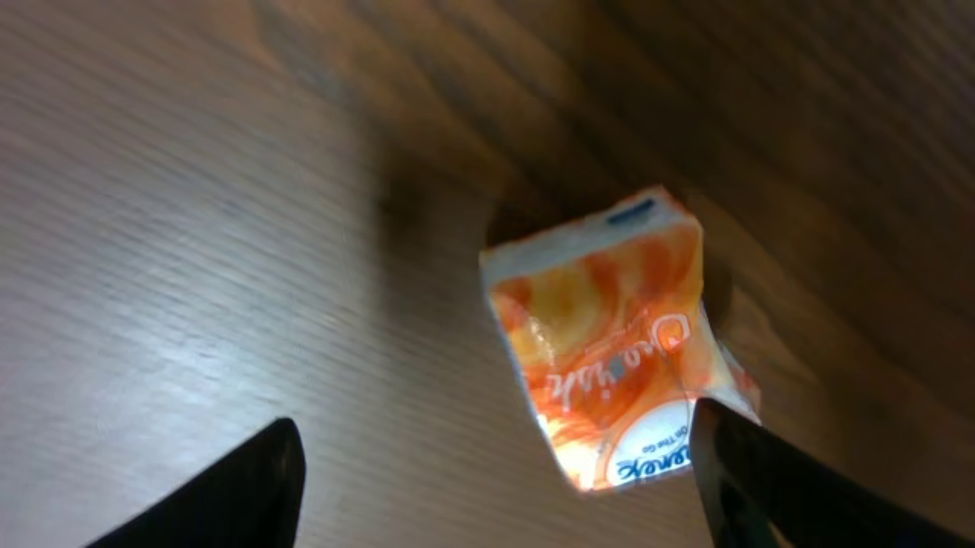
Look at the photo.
**fingers -> the packet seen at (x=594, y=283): lateral, vertical, depth, in cm? Roughly is fine. Count right and up and forward as positive.**
(3, 2, 3)

